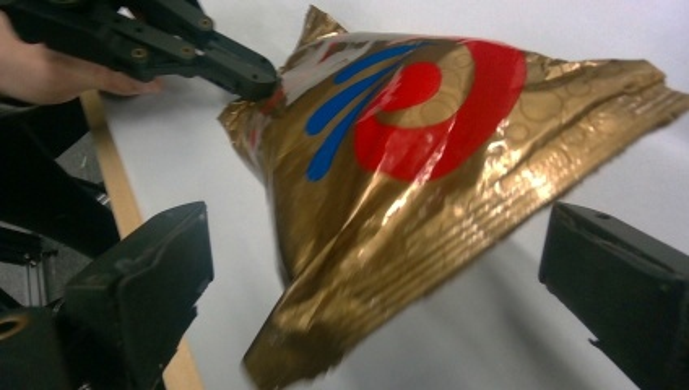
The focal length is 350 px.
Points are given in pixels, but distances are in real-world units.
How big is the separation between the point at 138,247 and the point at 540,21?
195mm

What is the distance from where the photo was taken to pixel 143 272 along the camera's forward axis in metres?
0.06

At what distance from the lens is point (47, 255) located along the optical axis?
1.24 m

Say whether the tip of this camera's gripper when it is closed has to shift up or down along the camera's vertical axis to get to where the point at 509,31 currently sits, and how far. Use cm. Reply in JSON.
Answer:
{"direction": "up", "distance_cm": 8.8}

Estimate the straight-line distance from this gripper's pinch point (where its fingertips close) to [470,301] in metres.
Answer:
0.06

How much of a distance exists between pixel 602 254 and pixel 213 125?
208 mm

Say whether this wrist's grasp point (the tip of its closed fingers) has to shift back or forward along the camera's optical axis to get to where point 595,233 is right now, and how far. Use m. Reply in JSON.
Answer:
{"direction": "back", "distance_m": 0.037}

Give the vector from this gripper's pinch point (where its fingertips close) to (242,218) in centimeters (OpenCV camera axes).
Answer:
(-6.2, 0.6, 7.5)

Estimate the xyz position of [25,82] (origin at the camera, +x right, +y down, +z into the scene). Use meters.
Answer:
(-0.180, -0.064, 0.199)

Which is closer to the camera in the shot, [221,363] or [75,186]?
[221,363]

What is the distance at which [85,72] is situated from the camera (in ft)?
0.65

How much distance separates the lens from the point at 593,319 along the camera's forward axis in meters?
0.08

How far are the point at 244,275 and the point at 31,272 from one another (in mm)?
1424

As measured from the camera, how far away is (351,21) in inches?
8.47

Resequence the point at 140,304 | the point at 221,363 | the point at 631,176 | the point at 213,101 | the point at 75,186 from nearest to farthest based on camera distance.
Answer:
the point at 140,304
the point at 631,176
the point at 221,363
the point at 213,101
the point at 75,186

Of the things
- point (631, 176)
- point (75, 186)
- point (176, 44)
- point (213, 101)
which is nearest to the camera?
point (631, 176)

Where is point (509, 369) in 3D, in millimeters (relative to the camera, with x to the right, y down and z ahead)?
(58, 62, 124)

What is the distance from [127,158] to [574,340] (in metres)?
0.26

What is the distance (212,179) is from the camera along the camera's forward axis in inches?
8.06

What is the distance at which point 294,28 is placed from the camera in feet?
0.76

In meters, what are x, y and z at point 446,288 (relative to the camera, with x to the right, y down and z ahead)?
(0.041, 0.037, 0.141)

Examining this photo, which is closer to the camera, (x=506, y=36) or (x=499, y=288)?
(x=499, y=288)

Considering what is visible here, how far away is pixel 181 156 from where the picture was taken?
220 mm

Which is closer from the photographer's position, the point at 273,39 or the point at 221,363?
the point at 221,363

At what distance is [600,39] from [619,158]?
0.06 meters

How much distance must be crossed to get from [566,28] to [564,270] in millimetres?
137

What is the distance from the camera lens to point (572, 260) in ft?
0.26
